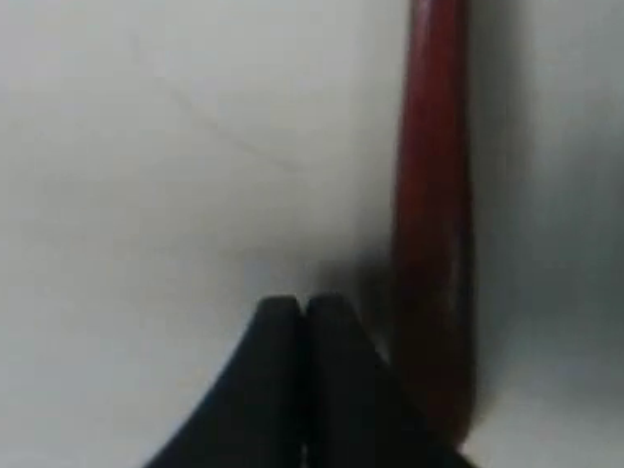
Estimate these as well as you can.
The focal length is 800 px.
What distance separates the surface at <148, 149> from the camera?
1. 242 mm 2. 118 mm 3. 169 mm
2
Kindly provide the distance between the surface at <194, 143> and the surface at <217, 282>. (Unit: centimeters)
2.5 cm
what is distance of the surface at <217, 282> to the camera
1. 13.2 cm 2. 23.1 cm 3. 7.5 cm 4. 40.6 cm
1
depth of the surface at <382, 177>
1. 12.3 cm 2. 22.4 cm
1
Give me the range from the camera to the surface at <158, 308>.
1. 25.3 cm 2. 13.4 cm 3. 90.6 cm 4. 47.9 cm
2
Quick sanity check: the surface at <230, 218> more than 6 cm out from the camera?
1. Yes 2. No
1
